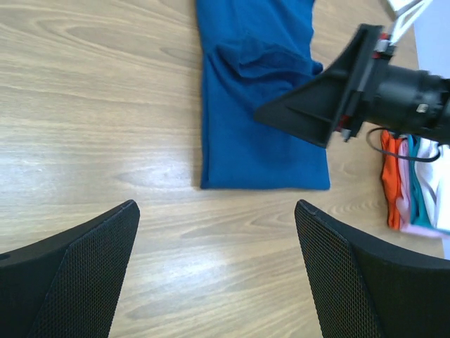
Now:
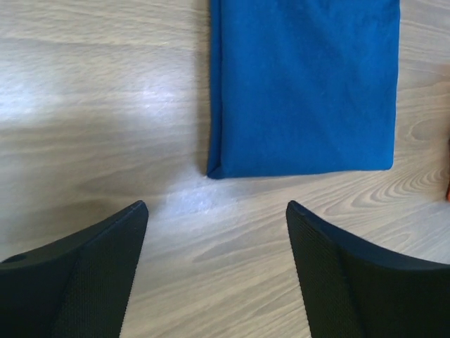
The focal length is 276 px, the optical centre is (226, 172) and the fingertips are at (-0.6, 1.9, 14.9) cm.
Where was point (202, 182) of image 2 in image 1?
[193, 189]
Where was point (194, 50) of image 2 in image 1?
[186, 108]
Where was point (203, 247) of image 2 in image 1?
[187, 228]
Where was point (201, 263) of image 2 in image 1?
[186, 239]
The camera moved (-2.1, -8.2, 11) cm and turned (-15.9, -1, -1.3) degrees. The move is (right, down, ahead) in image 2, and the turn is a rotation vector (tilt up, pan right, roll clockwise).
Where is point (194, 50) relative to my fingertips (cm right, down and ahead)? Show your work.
Match in image 1: (186, 108)
Lens distortion: small
Without the rotation = (186, 108) rotated by (15.9, 1, 1.3) degrees = (189, 19)
Parallax in y = 19 - 50 = -31 px
Pixels from centre = 19 - 172 = -153 px
Depth = (focal length * move down - pixels from centre * move ahead) / parallax = (276 * (-8.2) - (-153) * 11) / (-31) = (-2263.2 - (-1683)) / (-31) = -580.2 / (-31) = 18.7 cm
Right of the camera = (x - centre x) * depth / focal length = (194 - 226) * 18.7 / 276 = -2.2 cm
Down from the camera = (y - centre y) * depth / focal length = (50 - 172) * 18.7 / 276 = -8.3 cm
From the fingertips = (right, down, depth) - fingertips = (-2.2, -8.3, 18.7) - (-0.6, 1.9, 14.9) = (-1.6, -10.2, 3.8) cm
Would closing now pinch that exact spot? no
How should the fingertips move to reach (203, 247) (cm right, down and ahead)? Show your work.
Match in image 1: (187, 228)
Lens distortion: small
Without the rotation = (187, 228) rotated by (15.9, 1, 1.3) degrees = (192, 150)
Parallax in y = 150 - 247 = -97 px
Pixels from centre = 150 - 172 = -22 px
Depth = (focal length * move down - pixels from centre * move ahead) / parallax = (276 * (-8.2) - (-22) * 11) / (-97) = (-2263.2 - (-242)) / (-97) = -2021.2 / (-97) = 20.8 cm
Right of the camera = (x - centre x) * depth / focal length = (203 - 226) * 20.8 / 276 = -1.7 cm
Down from the camera = (y - centre y) * depth / focal length = (247 - 172) * 20.8 / 276 = 5.7 cm
From the fingertips = (right, down, depth) - fingertips = (-1.7, 5.7, 20.8) - (-0.6, 1.9, 14.9) = (-1.1, 3.8, 5.9) cm
Would closing now pinch that exact spot? no
